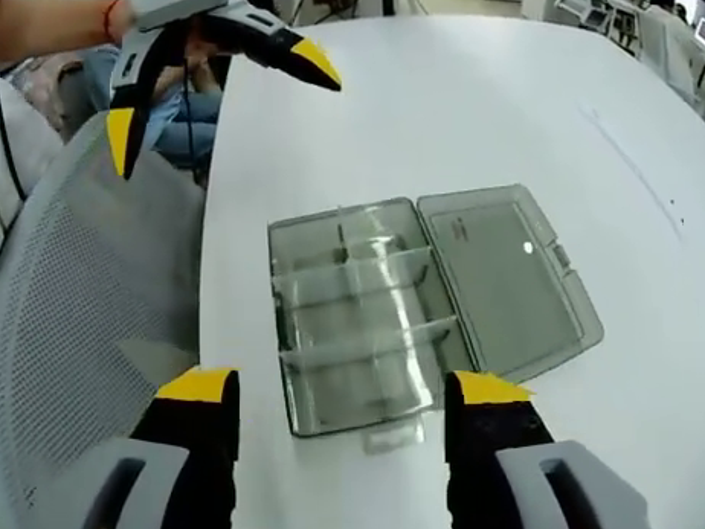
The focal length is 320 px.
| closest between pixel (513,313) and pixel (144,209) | pixel (513,313) |
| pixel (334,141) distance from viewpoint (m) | 0.359 |
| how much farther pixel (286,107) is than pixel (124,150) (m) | 0.260 |
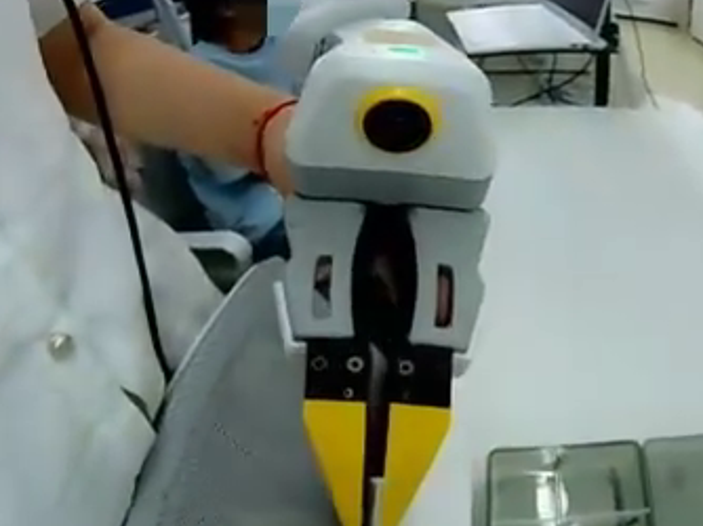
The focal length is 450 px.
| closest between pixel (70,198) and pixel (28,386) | pixel (28,386) |
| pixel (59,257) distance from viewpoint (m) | 0.186 |
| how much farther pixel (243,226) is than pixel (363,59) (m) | 0.908 |
